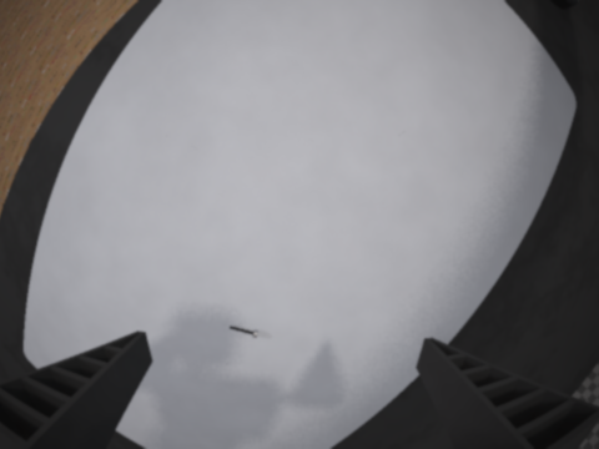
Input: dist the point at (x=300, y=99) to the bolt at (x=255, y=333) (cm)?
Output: 15.2cm
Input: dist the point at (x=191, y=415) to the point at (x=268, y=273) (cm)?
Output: 16.4cm
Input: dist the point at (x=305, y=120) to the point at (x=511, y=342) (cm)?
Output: 27.8cm
